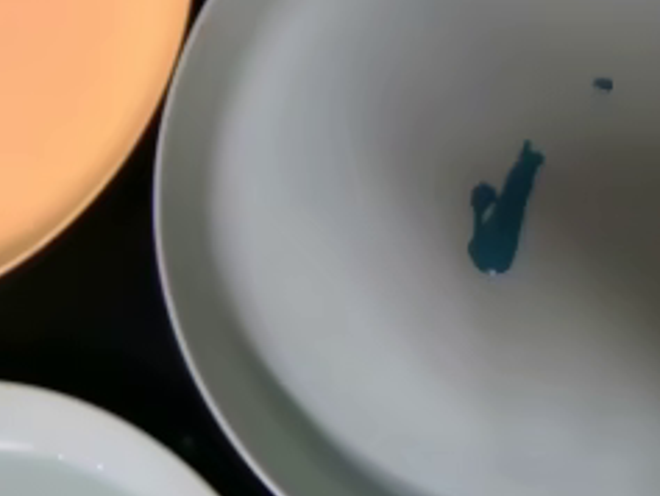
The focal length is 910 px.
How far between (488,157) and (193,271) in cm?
7.3

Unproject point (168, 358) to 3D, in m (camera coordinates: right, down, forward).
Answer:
(-0.039, 0.026, 0.224)

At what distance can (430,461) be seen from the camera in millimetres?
204

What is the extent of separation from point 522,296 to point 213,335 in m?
0.070

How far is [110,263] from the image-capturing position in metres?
0.231

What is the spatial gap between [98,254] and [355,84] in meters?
0.078

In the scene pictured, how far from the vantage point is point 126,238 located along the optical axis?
0.230m

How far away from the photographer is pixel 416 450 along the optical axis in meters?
0.205

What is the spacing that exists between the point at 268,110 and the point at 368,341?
60mm

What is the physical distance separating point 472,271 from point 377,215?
2.6 cm

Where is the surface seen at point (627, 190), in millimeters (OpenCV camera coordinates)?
(67, -13, 203)

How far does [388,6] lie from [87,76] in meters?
0.079

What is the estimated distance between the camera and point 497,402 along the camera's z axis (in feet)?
0.666

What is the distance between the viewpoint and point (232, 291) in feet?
0.695

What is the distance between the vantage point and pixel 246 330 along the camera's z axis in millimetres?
211

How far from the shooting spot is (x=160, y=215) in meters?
0.208

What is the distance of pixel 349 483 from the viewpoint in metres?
0.203

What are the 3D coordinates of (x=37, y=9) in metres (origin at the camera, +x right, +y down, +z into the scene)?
(-0.078, -0.063, 0.236)
